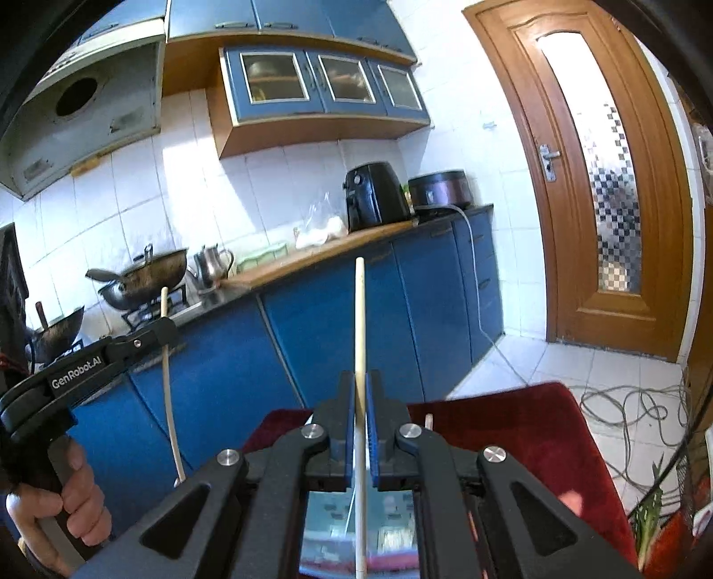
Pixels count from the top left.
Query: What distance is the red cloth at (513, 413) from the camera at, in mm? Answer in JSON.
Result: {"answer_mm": 334}
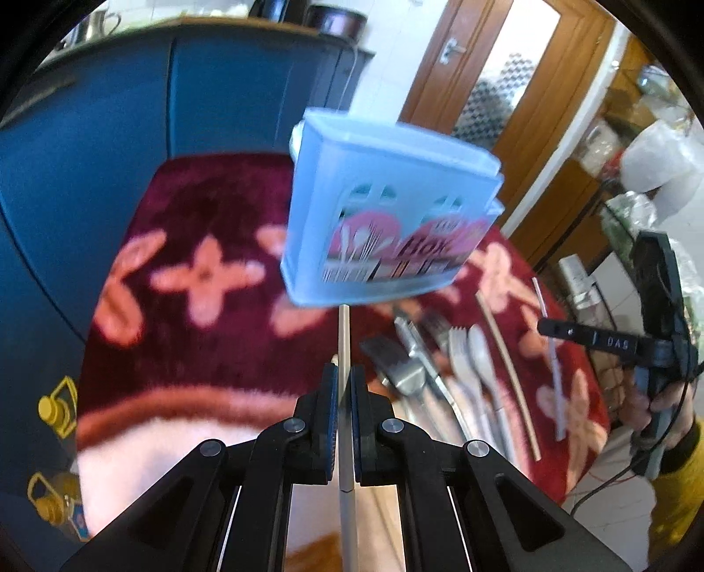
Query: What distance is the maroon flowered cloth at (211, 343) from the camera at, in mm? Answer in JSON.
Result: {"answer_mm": 172}
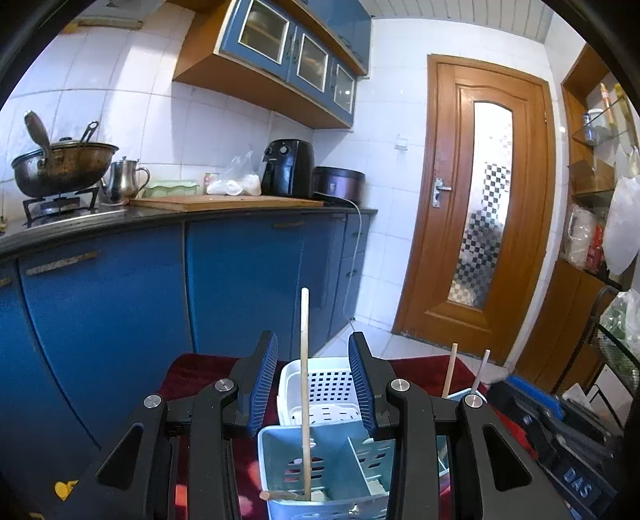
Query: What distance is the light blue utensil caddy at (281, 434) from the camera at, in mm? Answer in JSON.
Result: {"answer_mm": 141}
